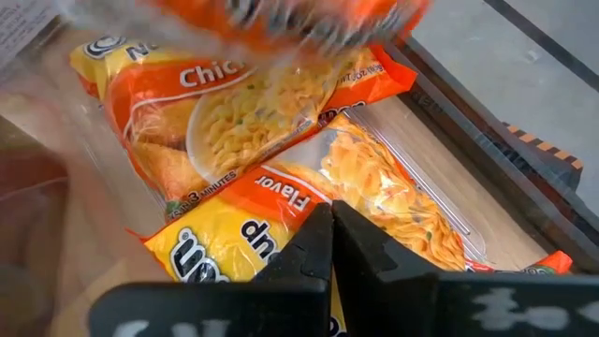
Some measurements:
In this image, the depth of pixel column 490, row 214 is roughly 16 centimeters.
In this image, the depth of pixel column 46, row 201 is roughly 15 centimeters.
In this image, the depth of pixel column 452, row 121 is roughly 17 centimeters.
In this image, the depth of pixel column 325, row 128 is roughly 13 centimeters.
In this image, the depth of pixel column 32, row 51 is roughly 18 centimeters.
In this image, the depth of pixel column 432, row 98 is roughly 18 centimeters.
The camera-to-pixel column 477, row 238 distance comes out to 16 centimeters.
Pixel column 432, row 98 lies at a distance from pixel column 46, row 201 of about 21 centimeters.
